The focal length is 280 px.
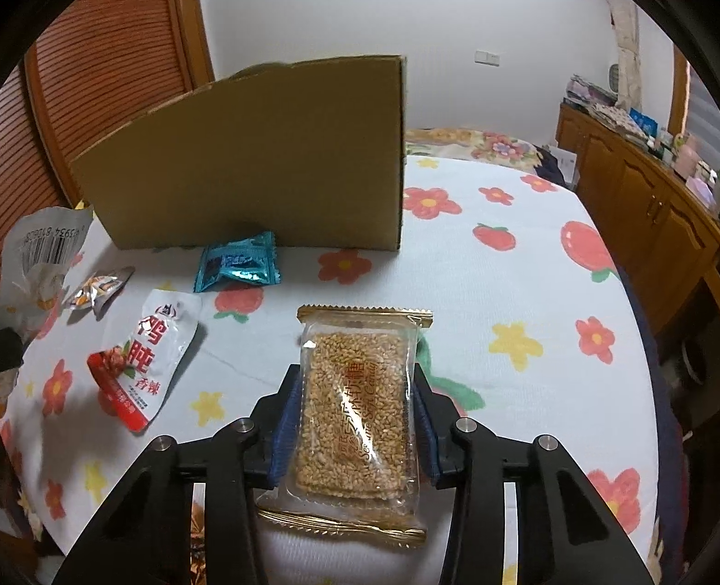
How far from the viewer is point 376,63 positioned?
0.096 meters

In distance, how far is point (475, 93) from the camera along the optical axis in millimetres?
1457

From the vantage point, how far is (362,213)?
16.6cm

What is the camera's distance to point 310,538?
77 millimetres

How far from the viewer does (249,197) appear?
16.5cm

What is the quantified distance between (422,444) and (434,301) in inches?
3.71

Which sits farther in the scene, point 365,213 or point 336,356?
point 365,213

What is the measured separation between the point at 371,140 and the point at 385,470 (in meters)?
0.144

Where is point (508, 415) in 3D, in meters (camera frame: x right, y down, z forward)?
(0.070, 0.057, 0.110)

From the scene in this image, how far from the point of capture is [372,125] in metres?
0.122

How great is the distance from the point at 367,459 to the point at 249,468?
0.042 metres

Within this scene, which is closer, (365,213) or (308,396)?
(308,396)

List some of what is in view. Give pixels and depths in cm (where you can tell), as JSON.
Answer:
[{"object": "teal packet", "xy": [237, 266], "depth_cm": 17.0}, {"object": "box", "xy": [269, 160], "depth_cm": 14.3}, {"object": "clear sesame candy pack", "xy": [357, 344]}]

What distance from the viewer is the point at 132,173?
149 mm

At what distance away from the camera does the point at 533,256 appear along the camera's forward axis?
7.04 inches

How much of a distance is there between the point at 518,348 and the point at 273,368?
129 millimetres

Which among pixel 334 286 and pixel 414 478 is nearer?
pixel 414 478

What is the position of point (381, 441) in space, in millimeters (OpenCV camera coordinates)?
(8, 51, 88)
